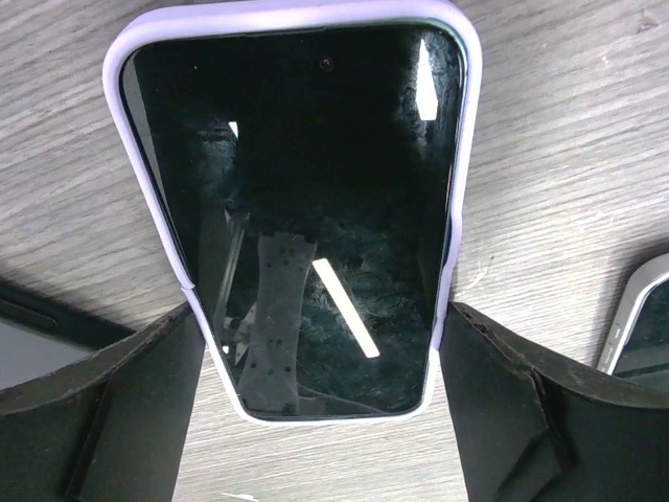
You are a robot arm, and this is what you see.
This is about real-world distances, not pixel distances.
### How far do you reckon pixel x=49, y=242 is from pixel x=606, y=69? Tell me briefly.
It's about 5.9 inches.

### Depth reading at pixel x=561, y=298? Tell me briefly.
That's 6.0 inches.

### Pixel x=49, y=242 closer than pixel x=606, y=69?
no

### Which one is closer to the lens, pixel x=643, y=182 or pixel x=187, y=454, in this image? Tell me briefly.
I'd say pixel x=643, y=182.

